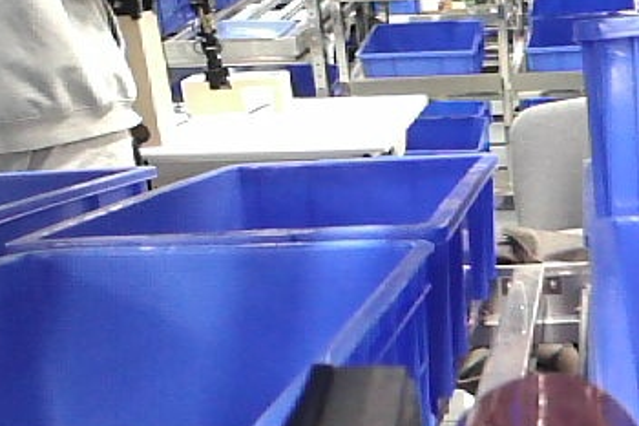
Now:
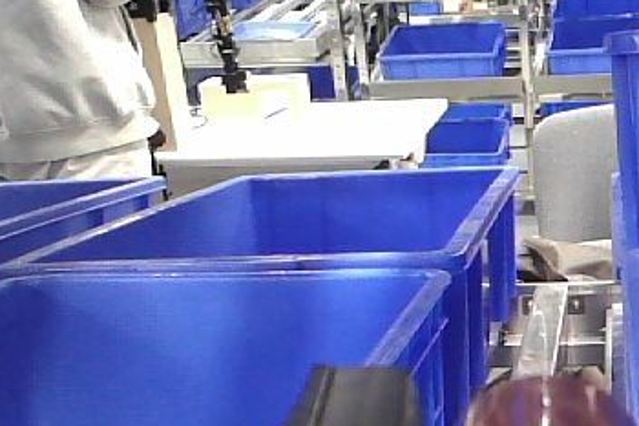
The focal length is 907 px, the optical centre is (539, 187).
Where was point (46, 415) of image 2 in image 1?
[55, 381]
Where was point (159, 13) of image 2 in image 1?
[143, 11]
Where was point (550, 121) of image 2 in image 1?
[527, 113]
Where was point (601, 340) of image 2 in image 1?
[577, 319]
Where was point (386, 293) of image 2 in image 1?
[373, 260]
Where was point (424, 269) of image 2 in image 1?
[409, 240]
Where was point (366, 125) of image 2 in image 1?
[347, 119]
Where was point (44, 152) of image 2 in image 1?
[25, 141]
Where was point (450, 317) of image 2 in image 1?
[433, 283]
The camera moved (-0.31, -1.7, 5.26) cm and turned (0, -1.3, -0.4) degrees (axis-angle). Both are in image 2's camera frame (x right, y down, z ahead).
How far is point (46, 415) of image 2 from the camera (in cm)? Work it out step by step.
In image 1: (55, 381)
Lens distortion: small
Without the rotation = (55, 381) rotated by (0, 1.3, 0.4) degrees = (80, 375)
Shift in y = 375 - 415 = -40 px
Pixels from centre = 375 - 187 = 188 px
Depth = (focal length * move down - pixels from centre * move ahead) / shift = (907 * (-1.7) - 188 * 5.26) / (-40) = (-1541.9 - 988.88) / (-40) = -2530.78 / (-40) = 63.3 cm
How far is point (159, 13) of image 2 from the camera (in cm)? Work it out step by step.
In image 1: (143, 11)
Lens distortion: small
Without the rotation = (143, 11) rotated by (0, 1.3, 0.4) degrees = (168, 10)
Shift in x = 168 - 159 = 9 px, too small to triangulate
Estimated depth: about 169.2 cm
